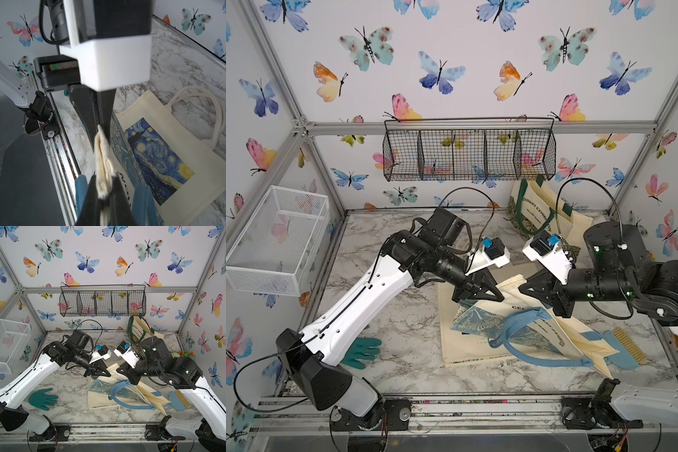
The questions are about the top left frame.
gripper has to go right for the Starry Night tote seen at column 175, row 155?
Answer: Yes
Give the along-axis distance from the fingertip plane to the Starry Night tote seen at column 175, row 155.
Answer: 26.2 cm more.
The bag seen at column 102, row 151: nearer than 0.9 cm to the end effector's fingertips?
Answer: No
